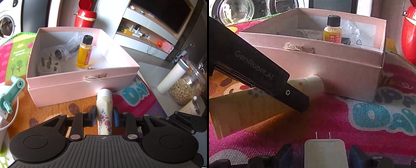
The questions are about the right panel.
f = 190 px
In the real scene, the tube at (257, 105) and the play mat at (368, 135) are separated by 0.113 meters, point to point.
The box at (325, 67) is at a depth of 0.222 meters.
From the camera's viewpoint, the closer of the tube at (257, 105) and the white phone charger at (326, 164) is the white phone charger.
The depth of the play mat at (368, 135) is 0.181 meters.
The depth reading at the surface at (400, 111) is 0.213 meters.
